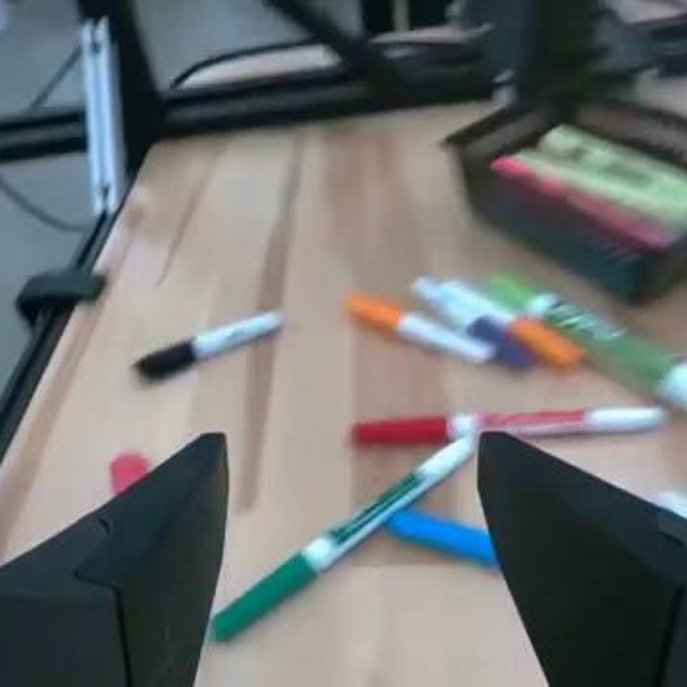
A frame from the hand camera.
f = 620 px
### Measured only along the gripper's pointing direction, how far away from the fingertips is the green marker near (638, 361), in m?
0.167 m from the fingertips.

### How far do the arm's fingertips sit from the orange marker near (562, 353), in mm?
It's 225 mm.

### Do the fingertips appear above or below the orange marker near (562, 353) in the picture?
The fingertips appear below the orange marker near (562, 353) in the picture.

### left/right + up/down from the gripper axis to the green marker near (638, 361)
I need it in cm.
To line the gripper up with the green marker near (638, 361) in its own frame, it should move 14.6 cm right and 4.9 cm down.

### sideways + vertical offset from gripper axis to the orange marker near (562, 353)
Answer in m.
The gripper should go 0.119 m right and 0.052 m down.

